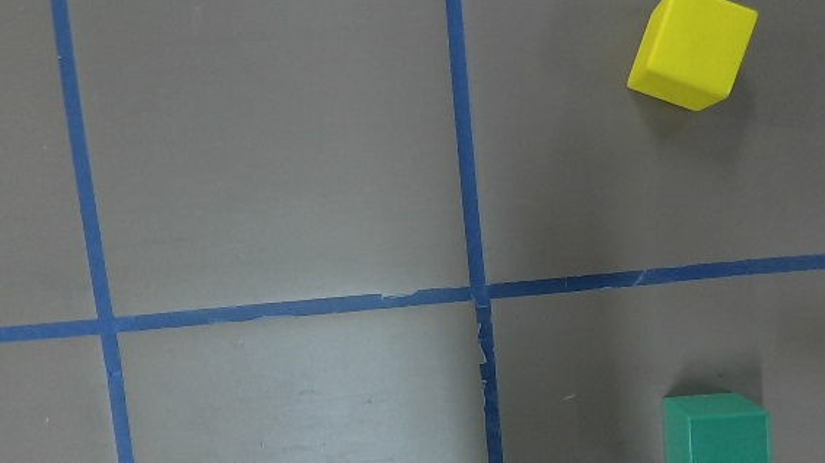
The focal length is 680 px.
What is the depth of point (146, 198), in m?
0.42
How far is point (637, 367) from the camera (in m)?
0.44
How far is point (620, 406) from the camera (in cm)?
44.4
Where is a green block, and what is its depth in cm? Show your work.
Location: (717, 444)
Edge pixels: (665, 446), (768, 442)
Apparent span = sqrt((768 - 665)^2 + (446 - 442)^2) = 103 px
True span ≈ 6.2 cm
Depth = focal length * true span / apparent span = 680 * 6.2 / 103 = 40.9 cm
